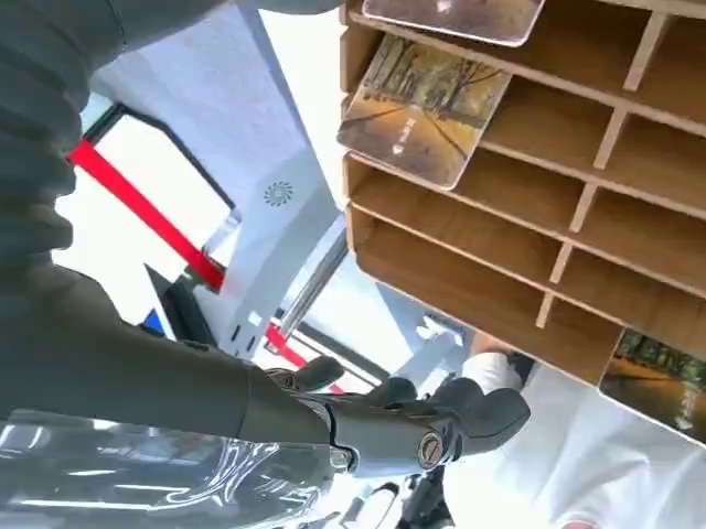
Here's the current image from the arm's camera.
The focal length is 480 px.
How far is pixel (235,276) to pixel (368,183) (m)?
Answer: about 1.213 m
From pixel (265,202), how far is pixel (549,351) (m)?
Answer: about 1.377 m
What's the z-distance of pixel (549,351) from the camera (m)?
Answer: about 0.201 m
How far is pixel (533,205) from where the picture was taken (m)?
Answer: about 0.180 m
